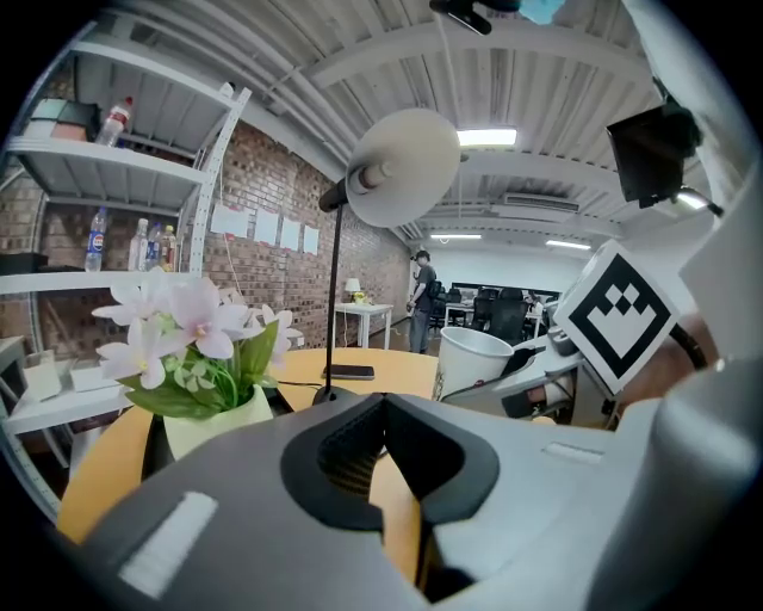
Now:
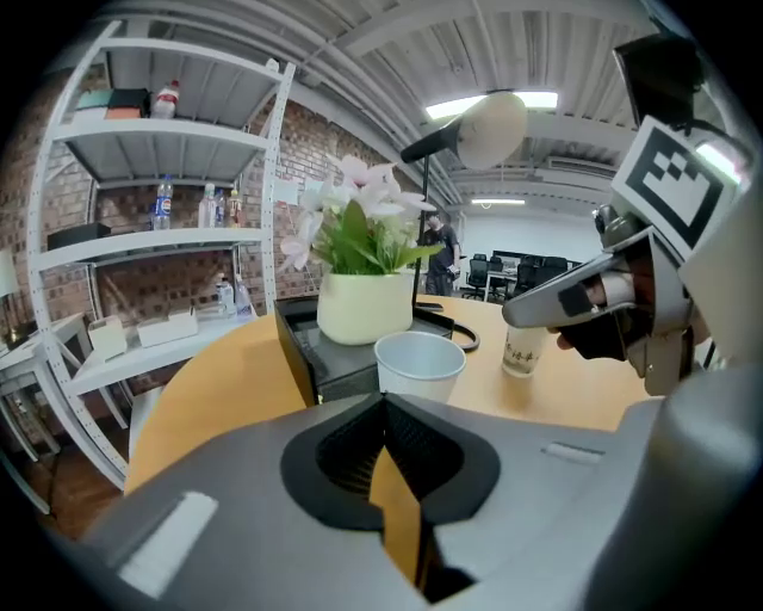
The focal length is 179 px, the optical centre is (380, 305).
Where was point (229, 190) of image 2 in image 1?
[171, 221]
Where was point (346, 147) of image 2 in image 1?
[305, 179]
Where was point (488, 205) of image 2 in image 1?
[446, 240]
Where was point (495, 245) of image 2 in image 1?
[453, 276]
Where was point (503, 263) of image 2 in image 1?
[462, 294]
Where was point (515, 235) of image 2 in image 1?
[472, 267]
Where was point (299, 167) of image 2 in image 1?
[252, 198]
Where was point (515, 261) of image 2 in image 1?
[473, 292]
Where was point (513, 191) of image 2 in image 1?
[470, 226]
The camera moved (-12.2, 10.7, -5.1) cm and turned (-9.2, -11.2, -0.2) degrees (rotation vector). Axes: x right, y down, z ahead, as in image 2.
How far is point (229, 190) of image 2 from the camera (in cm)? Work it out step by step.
Same point in image 1: (171, 221)
Lens distortion: too large to triangulate
Depth by eye ≈ 84.9 cm
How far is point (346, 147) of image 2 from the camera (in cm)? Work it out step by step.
Same point in image 1: (305, 179)
Lens distortion: too large to triangulate
Depth by eye ≈ 154.9 cm
